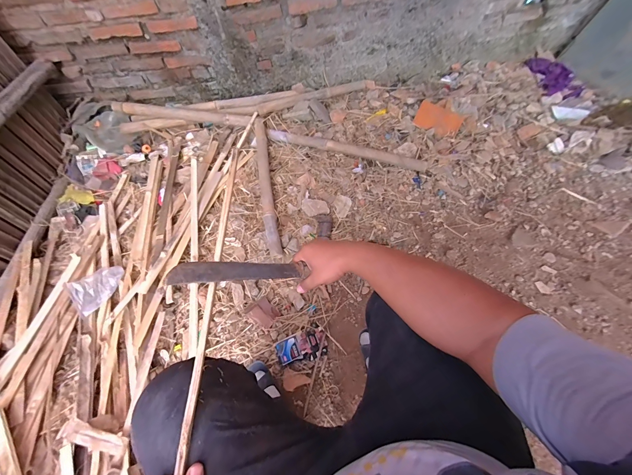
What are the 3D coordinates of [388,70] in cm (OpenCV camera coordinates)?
(38.7, -88.8, 147.1)

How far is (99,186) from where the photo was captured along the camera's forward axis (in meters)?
1.133

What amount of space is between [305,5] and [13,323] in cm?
157.3

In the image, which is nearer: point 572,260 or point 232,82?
point 572,260

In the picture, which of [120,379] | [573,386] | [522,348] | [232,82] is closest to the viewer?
[573,386]

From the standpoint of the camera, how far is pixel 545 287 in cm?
86.3

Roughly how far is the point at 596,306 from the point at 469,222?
0.422m

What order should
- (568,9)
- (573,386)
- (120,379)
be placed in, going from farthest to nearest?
(568,9), (120,379), (573,386)

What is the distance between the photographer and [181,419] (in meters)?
0.362

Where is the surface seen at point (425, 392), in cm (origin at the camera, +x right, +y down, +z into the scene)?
(15.8, 22.4, 39.9)

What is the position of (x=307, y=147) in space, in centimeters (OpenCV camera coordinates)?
(-3.6, -38.4, 117.5)

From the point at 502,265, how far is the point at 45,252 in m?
1.575

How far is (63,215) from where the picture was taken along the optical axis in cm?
105.6

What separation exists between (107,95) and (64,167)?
423 mm

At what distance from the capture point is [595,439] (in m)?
0.215

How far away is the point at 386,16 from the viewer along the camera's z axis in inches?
50.88

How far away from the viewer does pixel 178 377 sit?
396mm

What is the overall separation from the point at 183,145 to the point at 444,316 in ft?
4.208

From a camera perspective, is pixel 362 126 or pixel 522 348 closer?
pixel 522 348

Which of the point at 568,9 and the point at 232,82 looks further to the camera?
the point at 568,9

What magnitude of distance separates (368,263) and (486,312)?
6.23 inches

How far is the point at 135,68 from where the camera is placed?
125.4cm

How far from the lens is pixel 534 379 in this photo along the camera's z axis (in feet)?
0.878
